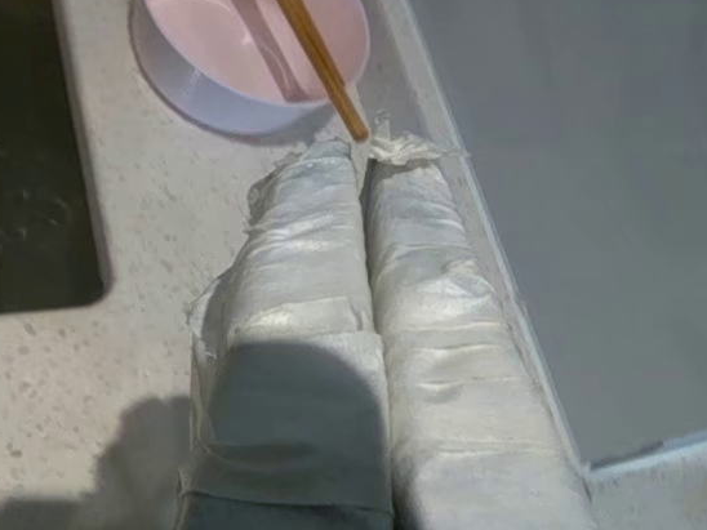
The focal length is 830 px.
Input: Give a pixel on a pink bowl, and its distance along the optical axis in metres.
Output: <249, 38>, 0.43 m
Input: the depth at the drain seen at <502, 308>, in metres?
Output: not in the image
